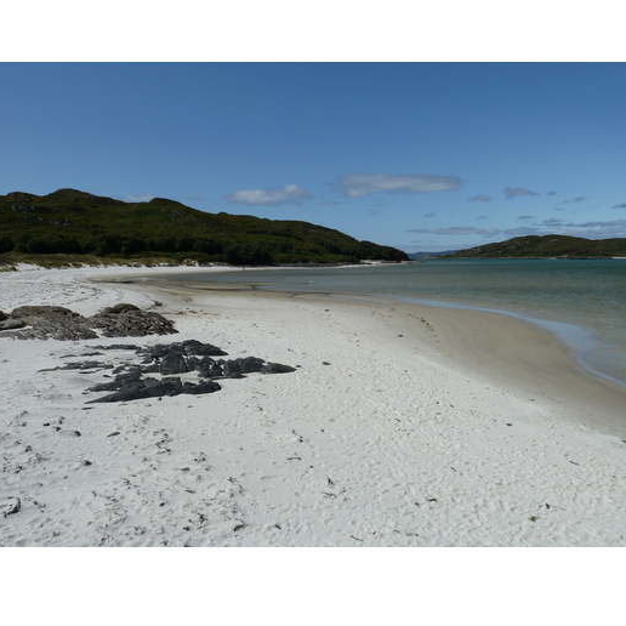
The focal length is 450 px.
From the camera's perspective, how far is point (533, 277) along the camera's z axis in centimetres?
6650

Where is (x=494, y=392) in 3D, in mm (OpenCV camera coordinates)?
(4207, 1842, 10447)

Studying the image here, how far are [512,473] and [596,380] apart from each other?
738cm

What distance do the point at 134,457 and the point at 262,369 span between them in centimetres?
504

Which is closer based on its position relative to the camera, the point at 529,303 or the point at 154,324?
the point at 154,324

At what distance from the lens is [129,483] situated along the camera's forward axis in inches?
213

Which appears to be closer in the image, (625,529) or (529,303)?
(625,529)

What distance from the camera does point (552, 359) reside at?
1428 centimetres

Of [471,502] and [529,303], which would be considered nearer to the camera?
[471,502]

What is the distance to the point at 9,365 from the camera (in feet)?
33.1

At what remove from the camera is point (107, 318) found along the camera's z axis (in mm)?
15479

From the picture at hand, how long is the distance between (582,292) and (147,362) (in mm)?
38199

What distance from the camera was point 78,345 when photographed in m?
12.4

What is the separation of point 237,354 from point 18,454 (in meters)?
7.04

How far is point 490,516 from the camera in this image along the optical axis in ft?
17.3

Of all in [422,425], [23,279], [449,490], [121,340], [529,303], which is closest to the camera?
[449,490]

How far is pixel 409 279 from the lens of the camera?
62.0 meters

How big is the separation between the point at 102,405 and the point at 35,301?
1846 centimetres

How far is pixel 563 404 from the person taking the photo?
9.93 metres

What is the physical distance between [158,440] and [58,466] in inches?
52.5

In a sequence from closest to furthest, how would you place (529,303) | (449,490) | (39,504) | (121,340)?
(39,504) → (449,490) → (121,340) → (529,303)

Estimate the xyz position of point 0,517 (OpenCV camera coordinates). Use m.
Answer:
(-3.18, 2.08, 4.57)

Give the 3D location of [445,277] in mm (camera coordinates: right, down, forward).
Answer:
(20641, -5577, 69579)
